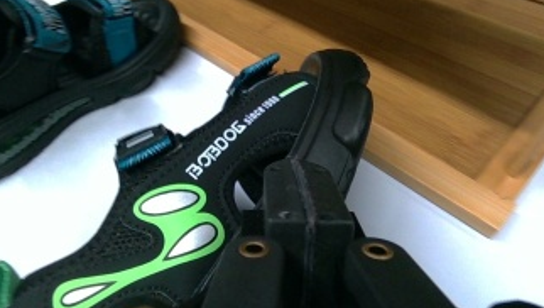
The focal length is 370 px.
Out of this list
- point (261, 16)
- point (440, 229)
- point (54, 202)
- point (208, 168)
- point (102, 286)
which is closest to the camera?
point (102, 286)

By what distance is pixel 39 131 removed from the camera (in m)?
0.23

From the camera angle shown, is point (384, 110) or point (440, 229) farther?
point (384, 110)

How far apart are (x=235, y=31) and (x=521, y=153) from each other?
0.702ft

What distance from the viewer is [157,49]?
26.0cm

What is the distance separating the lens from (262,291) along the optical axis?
0.06 m

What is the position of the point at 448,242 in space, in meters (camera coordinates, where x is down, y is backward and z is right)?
(0.044, -0.185, 0.088)

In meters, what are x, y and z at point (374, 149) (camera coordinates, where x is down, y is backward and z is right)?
(-0.002, -0.213, 0.058)

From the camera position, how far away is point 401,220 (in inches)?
7.58

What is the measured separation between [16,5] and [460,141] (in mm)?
263

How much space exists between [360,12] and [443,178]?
6.56 inches

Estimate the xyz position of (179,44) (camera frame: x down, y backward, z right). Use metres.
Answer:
(-0.089, -0.300, -0.076)

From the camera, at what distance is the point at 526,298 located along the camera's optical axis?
16.8 centimetres

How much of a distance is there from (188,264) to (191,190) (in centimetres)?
2.7

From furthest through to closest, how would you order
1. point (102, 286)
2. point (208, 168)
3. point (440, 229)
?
point (440, 229) > point (208, 168) > point (102, 286)

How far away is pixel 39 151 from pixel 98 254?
0.17 meters

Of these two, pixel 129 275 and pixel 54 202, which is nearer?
pixel 129 275

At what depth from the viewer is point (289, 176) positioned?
3.61 inches

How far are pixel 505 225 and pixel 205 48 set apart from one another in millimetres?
227

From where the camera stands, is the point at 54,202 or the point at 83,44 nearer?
the point at 54,202

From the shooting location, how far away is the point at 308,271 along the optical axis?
0.249 ft

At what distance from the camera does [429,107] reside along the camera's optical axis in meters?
0.23

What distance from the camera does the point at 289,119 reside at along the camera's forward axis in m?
0.15
